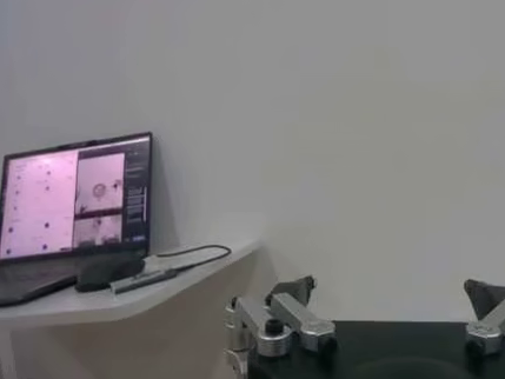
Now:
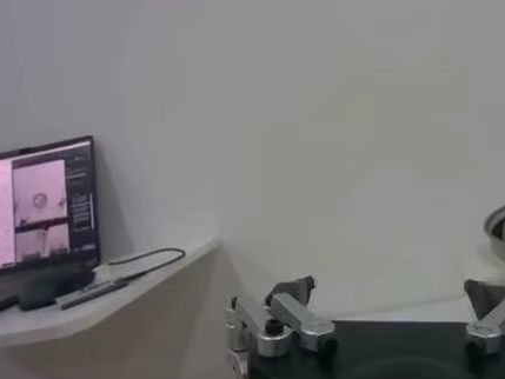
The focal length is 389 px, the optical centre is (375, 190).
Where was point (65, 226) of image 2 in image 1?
[119, 217]
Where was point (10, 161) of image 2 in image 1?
[76, 152]
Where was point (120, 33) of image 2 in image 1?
[185, 37]
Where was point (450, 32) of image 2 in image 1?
out of view
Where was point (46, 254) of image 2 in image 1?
[99, 242]
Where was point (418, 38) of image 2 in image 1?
[473, 51]
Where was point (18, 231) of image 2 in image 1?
[77, 218]
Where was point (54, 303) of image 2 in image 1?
[109, 286]
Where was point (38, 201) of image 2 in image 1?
[97, 191]
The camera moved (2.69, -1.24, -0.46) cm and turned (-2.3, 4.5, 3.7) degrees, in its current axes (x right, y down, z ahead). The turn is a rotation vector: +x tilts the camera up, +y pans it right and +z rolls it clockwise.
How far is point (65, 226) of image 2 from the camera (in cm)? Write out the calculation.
In image 1: (119, 217)
Lens distortion: too large to triangulate
Estimated depth ≈ 76.6 cm
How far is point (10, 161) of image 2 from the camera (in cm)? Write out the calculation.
In image 1: (76, 152)
Lens distortion: too large to triangulate
Estimated depth ≈ 79.6 cm
